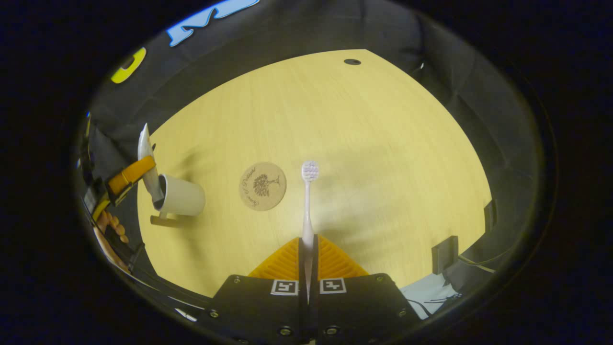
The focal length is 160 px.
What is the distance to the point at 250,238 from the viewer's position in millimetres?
257

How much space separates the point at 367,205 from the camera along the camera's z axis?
0.752 ft

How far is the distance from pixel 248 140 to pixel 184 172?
22.4cm

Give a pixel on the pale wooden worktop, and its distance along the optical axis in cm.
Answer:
[383,158], 24.0 cm

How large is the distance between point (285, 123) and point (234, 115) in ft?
0.54

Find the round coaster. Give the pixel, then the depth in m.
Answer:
[262,186], 0.278 m

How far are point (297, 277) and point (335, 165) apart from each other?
213mm

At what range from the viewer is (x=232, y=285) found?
2.53 inches

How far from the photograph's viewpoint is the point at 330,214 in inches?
9.40

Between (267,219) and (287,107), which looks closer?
(267,219)

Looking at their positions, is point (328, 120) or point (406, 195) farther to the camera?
point (328, 120)

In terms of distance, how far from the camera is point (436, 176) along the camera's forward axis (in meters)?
0.20

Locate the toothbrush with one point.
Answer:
[308,201]

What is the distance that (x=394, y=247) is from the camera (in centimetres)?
20.1

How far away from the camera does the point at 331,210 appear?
24.1cm

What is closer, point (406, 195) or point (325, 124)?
point (406, 195)

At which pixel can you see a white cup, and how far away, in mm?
(184, 195), 247 mm

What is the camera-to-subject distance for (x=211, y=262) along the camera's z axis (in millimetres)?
265

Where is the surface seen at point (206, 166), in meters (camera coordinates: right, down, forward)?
(-0.230, -0.058, 0.329)

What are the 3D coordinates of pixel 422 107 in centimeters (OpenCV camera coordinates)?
(27.6, -20.8, 23.7)

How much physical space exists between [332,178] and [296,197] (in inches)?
2.71
